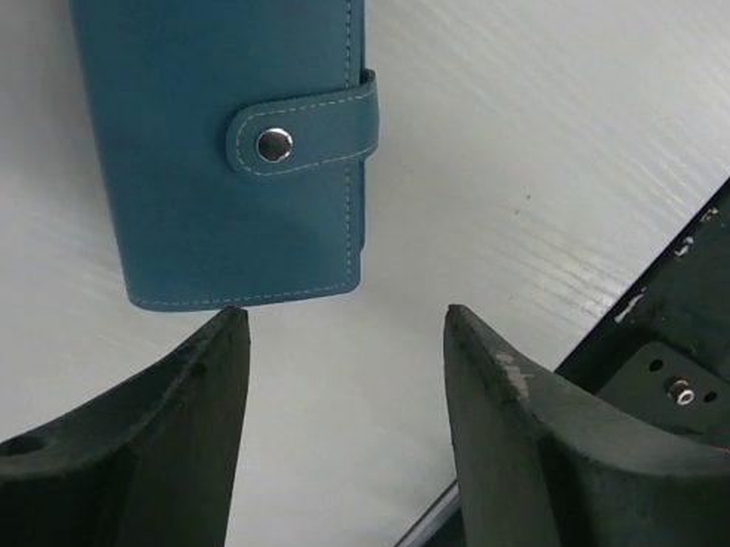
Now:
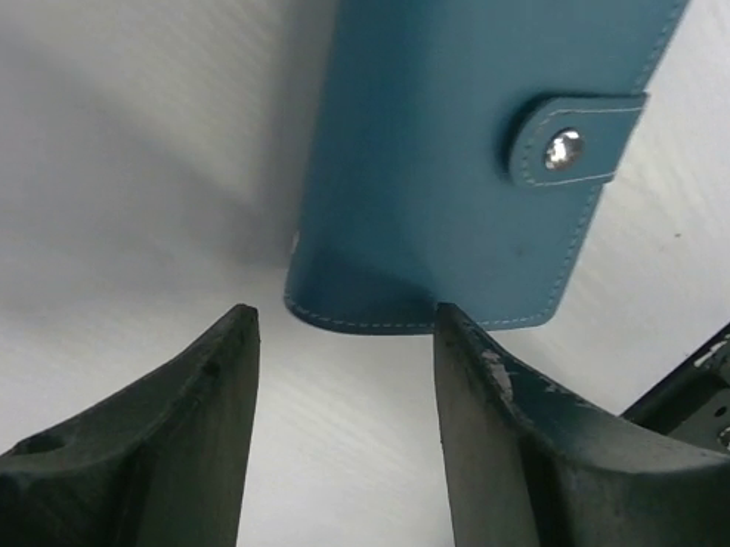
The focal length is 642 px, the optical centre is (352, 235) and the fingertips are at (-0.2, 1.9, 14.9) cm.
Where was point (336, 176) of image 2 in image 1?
[128, 190]
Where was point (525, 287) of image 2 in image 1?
[321, 260]
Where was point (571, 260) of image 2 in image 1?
[354, 233]
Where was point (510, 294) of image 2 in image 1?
[308, 263]
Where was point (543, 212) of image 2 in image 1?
[301, 196]
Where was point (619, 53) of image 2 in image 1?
[312, 59]
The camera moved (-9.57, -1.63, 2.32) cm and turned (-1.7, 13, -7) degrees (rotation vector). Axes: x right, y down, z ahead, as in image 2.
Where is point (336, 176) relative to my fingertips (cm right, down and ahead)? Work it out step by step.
Match in image 1: (128, 190)
Lens distortion: small
With the camera's turn undone = (128, 190) rotated by (1.7, -13, 7) degrees = (-44, 125)
Shift in x = -44 − 336 = -380 px
Pixels from centre = -44 − 352 = -396 px
Depth = (focal length × move right − pixels from centre × move ahead) ÷ shift = (642 × (-9.57) − (-396) × 2.32) ÷ (-380) = (-6143.94 − (-918.72)) ÷ (-380) = -5225.22 ÷ (-380) = 13.8 cm
Right of the camera = (x − centre x) × depth ÷ focal length = (336 − 352) × 13.8 ÷ 642 = -0.3 cm
Down from the camera = (y − centre y) × depth ÷ focal length = (176 − 235) × 13.8 ÷ 642 = -1.3 cm
From the fingertips = (right, down, depth) − fingertips = (-0.3, -1.3, 13.8) − (-0.2, 1.9, 14.9) = (-0.1, -3.2, -1.1) cm
Between the fingers? no
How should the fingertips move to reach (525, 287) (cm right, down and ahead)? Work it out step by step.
Match in image 1: (321, 260)
Lens distortion: small
With the camera's turn undone = (321, 260) rotated by (1.7, -13, 7) degrees = (169, 228)
Shift in x = 169 − 525 = -356 px
Pixels from centre = 169 − 352 = -183 px
Depth = (focal length × move right − pixels from centre × move ahead) ÷ shift = (642 × (-9.57) − (-183) × 2.32) ÷ (-356) = (-6143.94 − (-424.56)) ÷ (-356) = -5719.38 ÷ (-356) = 16.1 cm
Right of the camera = (x − centre x) × depth ÷ focal length = (525 − 352) × 16.1 ÷ 642 = 4.3 cm
Down from the camera = (y − centre y) × depth ÷ focal length = (287 − 235) × 16.1 ÷ 642 = 1.3 cm
From the fingertips = (right, down, depth) − fingertips = (4.3, 1.3, 16.1) − (-0.2, 1.9, 14.9) = (4.5, -0.6, 1.2) cm
Between the fingers? maybe
